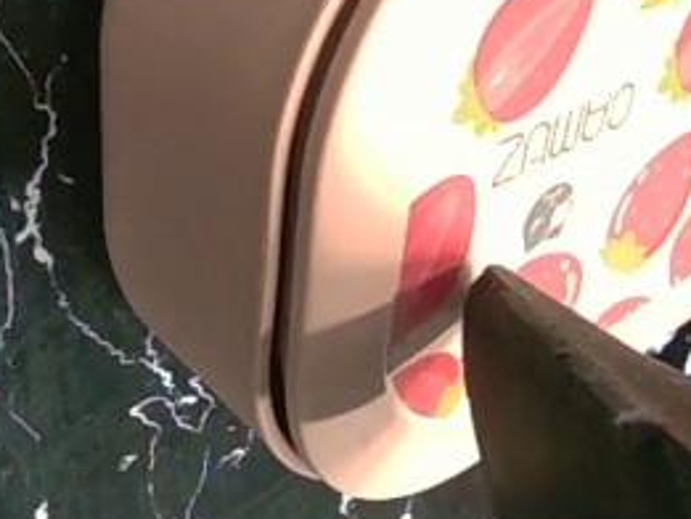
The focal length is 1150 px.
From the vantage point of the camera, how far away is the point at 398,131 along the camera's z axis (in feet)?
0.415

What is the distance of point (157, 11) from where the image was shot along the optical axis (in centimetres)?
13.5

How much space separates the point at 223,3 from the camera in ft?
0.415

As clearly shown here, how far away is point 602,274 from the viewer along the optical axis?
180mm

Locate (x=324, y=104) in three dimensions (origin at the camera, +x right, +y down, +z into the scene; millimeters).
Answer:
(-2, -16, 121)

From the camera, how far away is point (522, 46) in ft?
0.440

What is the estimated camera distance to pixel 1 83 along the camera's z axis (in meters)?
0.145

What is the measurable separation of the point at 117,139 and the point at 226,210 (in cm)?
2.5

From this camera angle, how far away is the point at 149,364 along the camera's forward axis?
198 mm

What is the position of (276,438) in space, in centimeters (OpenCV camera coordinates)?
(-0.9, 2.2, 14.8)

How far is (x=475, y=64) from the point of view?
0.130m

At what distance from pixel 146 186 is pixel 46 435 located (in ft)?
0.203

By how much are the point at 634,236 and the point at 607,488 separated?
0.289 feet

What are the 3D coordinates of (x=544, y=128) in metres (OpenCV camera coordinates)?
(0.025, -0.017, 0.147)

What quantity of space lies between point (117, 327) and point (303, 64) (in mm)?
82

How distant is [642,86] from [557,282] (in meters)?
0.031

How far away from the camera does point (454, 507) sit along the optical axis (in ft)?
1.064

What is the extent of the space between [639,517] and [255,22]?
0.063m
